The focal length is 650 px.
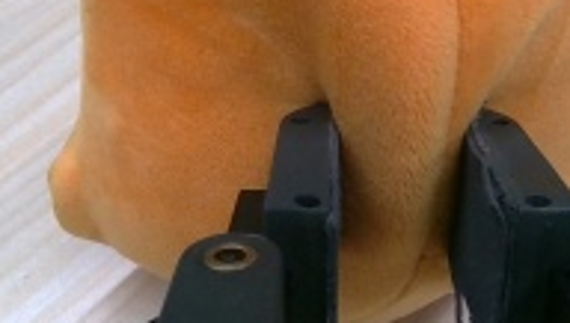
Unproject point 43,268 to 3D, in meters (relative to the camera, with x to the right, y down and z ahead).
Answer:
(-0.062, 0.027, 0.173)

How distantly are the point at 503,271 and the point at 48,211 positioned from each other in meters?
0.14

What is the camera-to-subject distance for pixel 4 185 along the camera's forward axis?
19.1 cm

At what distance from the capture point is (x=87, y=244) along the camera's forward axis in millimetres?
177

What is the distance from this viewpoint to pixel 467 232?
0.293 feet

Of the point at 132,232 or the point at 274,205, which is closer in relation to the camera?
the point at 274,205

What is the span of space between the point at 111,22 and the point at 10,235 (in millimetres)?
102

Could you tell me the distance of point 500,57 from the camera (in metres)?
0.09

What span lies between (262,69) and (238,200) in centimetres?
1.9

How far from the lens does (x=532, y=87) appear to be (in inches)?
3.86

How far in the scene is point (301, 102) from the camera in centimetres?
9.7

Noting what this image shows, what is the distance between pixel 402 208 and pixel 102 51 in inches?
2.04

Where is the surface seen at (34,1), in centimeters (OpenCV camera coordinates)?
(-9.2, -6.0, 24.4)

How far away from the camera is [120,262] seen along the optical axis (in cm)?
17.2

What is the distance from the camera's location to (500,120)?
0.309 feet

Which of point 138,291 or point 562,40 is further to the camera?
point 138,291

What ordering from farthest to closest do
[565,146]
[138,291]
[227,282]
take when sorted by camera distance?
[138,291] > [565,146] > [227,282]

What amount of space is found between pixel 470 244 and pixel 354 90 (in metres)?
0.03

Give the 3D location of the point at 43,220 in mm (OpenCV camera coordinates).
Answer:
(-65, 16, 182)

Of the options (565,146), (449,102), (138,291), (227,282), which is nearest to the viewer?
(227,282)

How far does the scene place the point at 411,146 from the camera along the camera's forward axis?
8.9cm

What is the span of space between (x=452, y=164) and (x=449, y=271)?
18 millimetres
